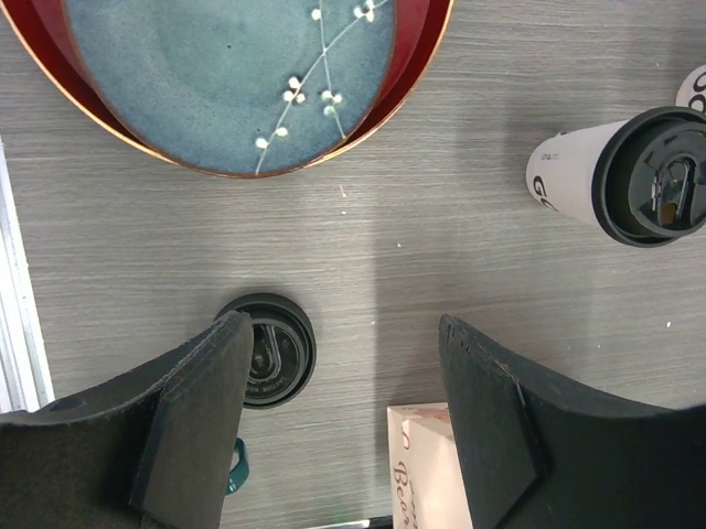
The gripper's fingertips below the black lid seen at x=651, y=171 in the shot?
yes
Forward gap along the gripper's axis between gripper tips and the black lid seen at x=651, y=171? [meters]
0.128m
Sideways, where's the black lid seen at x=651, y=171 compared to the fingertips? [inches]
7.3in right
